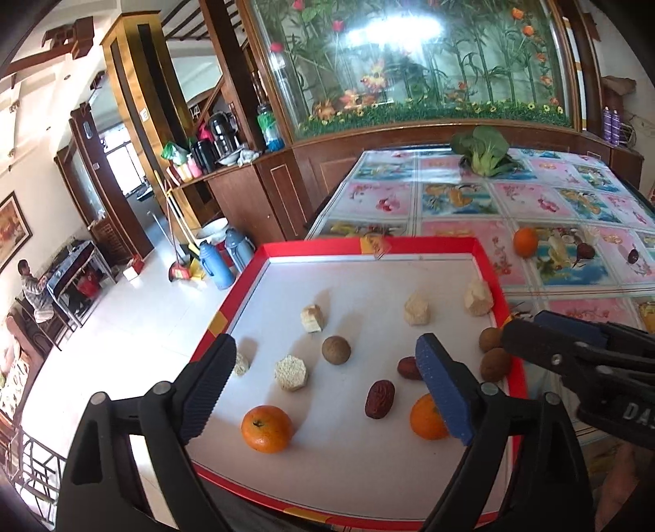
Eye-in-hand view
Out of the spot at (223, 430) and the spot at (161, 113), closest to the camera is the spot at (223, 430).
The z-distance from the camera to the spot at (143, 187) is 11.4 ft.
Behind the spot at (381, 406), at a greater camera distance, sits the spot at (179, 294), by 5.4 ft.
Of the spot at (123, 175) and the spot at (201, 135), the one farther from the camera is the spot at (123, 175).
